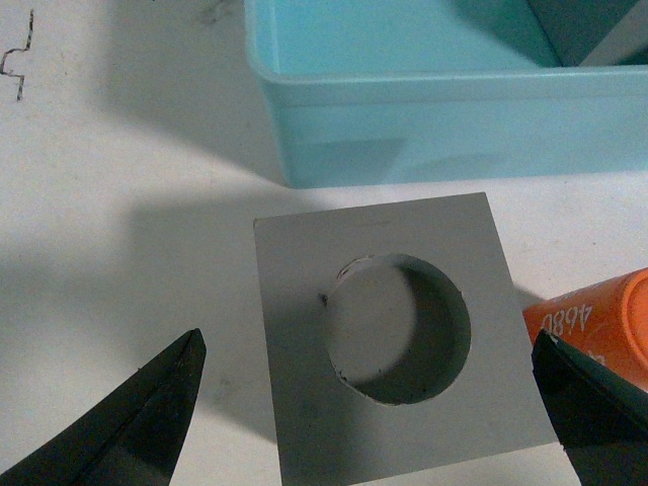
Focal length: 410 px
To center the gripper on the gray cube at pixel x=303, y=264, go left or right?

Left, no doubt.

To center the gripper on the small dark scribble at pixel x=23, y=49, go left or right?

Left, no doubt.

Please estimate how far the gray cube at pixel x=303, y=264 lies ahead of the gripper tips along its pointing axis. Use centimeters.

4.0 centimeters.

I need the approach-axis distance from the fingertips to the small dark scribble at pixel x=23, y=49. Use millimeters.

209 millimeters from the fingertips.

